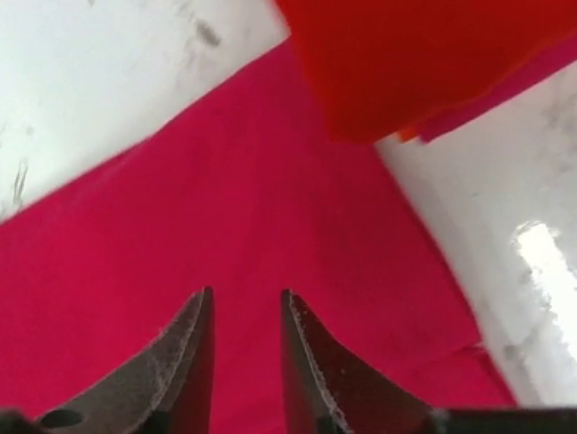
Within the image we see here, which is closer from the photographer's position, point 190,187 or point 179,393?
point 179,393

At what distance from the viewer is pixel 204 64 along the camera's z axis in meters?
0.213

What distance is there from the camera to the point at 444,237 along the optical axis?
0.192 metres

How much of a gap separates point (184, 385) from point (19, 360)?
7.07 inches

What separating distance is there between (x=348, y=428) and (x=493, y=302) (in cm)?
13.5

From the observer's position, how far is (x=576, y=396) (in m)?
0.183

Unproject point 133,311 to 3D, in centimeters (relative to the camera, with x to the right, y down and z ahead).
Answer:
(-6.1, 3.7, 22.5)

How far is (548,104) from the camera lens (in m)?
0.182

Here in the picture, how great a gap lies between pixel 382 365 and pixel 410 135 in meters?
0.080

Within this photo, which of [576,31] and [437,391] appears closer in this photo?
[576,31]

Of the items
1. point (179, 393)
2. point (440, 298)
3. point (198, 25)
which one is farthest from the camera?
point (198, 25)

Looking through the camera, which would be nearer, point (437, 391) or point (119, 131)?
point (437, 391)

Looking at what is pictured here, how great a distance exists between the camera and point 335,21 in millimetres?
124

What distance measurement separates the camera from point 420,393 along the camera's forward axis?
0.194m

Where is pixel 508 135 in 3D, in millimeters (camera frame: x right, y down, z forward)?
(68, -25, 185)

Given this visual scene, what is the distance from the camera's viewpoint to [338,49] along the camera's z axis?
12.5cm

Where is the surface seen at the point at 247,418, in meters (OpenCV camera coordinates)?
(-0.015, 0.074, 0.211)

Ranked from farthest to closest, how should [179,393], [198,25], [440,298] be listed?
[198,25], [440,298], [179,393]

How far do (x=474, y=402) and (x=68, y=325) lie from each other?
158 mm

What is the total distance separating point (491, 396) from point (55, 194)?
180mm

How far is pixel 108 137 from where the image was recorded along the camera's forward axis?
22.5 centimetres

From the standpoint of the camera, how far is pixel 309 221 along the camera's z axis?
0.664 ft

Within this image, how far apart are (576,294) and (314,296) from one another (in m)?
0.082
